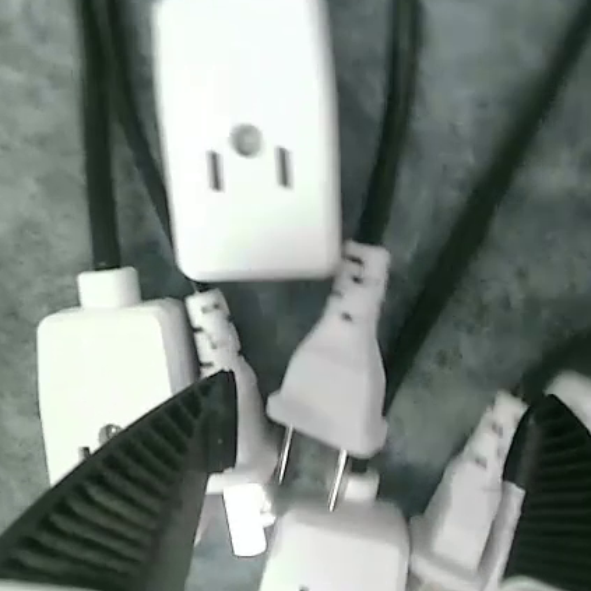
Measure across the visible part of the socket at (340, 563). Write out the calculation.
Real span ≈ 2.8 cm
Opposite edges: (266, 563), (407, 563)
Apparent span = 407 − 266 = 141 px
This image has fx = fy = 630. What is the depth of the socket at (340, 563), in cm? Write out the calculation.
Distance = focal length × real span ÷ apparent span = 630 × 2.8 ÷ 141 = 12.5 cm
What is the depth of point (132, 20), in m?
0.126
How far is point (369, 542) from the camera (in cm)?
12.6
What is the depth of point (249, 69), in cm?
10.9
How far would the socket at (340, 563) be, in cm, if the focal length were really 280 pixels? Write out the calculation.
Distance = focal length × real span ÷ apparent span = 280 × 2.8 ÷ 141 = 5.6 cm
